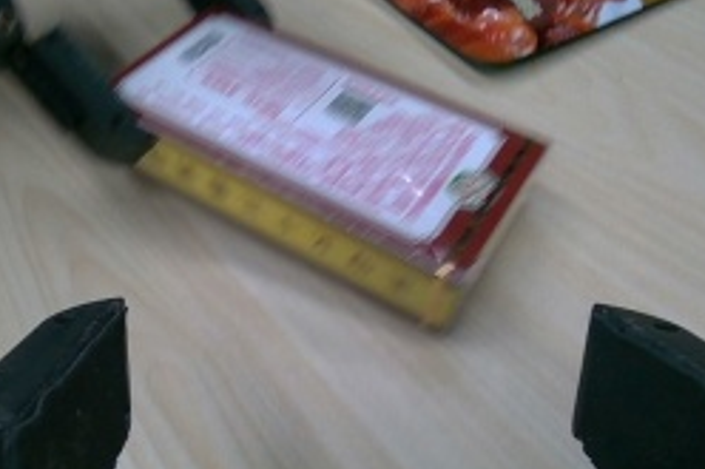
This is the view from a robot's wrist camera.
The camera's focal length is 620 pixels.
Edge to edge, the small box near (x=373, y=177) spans 5.8 cm.
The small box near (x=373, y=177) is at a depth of 16.3 cm.
